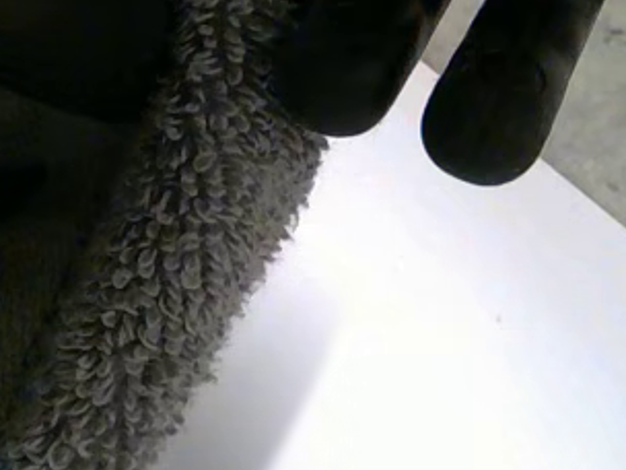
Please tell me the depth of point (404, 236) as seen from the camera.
36.2cm
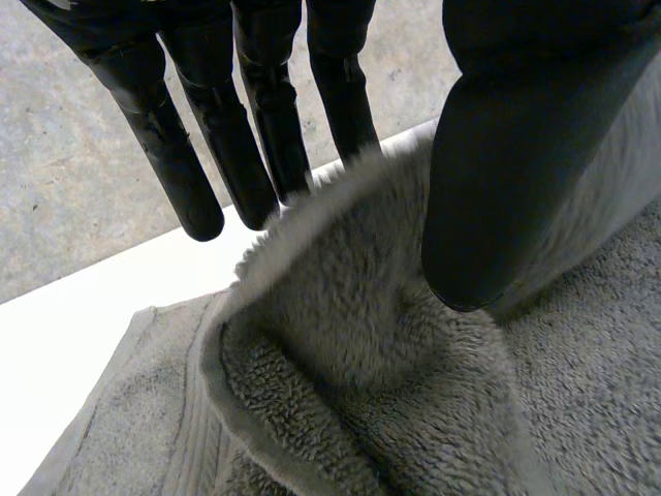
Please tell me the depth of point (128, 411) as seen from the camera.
20.0cm
